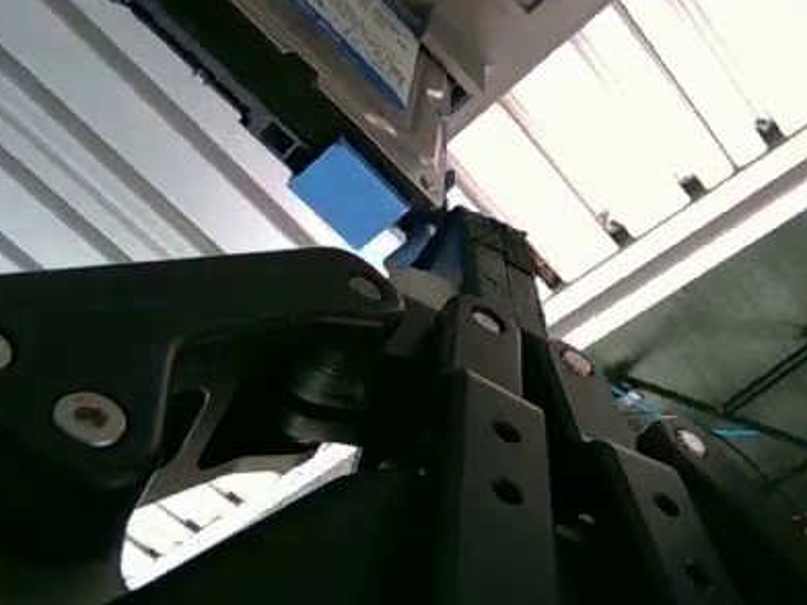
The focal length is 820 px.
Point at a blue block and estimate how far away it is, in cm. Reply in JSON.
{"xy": [340, 186], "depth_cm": 21.0}
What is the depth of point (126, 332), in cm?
8.4
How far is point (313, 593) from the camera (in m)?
0.070
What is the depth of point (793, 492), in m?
1.560
